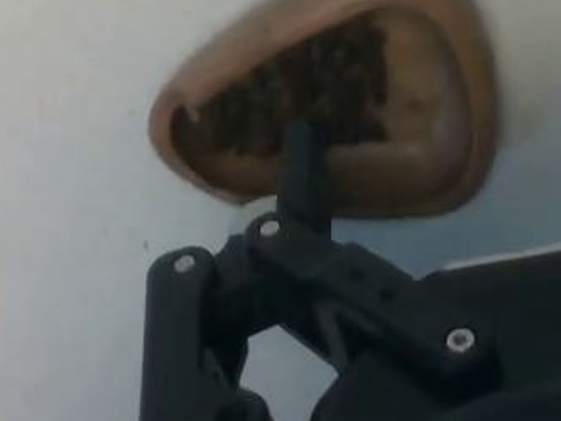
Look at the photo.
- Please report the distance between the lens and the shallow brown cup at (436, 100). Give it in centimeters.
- 29 centimeters
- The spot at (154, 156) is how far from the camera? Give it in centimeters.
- 32 centimeters
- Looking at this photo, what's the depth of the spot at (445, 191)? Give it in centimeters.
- 29 centimeters
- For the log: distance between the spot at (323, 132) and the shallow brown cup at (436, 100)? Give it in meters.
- 0.03 meters
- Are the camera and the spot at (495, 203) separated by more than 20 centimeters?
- Yes
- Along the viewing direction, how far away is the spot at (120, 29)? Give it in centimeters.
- 29 centimeters
